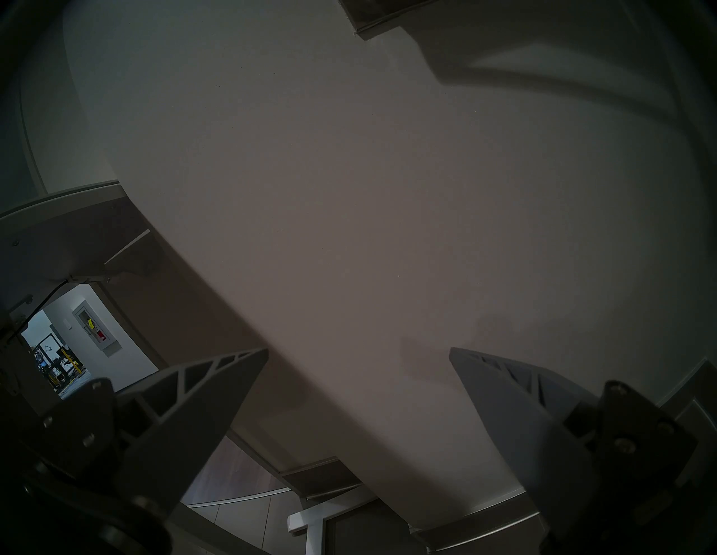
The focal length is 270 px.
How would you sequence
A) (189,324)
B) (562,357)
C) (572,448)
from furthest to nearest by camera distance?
(189,324) > (562,357) > (572,448)

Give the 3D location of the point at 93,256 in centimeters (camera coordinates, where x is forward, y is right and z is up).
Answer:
(39.8, -46.3, 3.8)

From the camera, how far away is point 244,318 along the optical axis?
315 millimetres

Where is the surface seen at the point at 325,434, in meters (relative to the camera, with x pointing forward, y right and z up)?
(0.398, -0.049, -0.238)

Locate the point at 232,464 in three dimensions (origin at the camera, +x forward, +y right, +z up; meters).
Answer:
(1.214, -0.619, -0.923)

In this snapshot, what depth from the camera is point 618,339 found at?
1.153 feet

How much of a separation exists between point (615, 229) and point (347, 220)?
330 mm

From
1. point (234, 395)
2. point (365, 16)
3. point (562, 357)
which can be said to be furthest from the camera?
point (562, 357)

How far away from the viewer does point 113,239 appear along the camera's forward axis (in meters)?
0.39

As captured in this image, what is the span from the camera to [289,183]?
260 millimetres

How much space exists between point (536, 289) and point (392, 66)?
29.0cm

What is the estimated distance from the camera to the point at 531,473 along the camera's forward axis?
6.4 centimetres

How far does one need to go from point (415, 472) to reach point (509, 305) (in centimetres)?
34.5

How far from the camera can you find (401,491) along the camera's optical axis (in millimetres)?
472

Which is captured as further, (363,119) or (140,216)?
(140,216)

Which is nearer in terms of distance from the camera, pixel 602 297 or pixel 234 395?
pixel 234 395

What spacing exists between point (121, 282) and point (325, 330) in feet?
1.91

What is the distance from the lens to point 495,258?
0.30 meters

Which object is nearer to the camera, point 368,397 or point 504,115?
point 504,115

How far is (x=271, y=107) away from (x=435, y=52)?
159mm

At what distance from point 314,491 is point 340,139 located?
112.8cm

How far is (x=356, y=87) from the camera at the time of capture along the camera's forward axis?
23.0cm

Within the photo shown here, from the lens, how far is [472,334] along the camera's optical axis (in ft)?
1.10
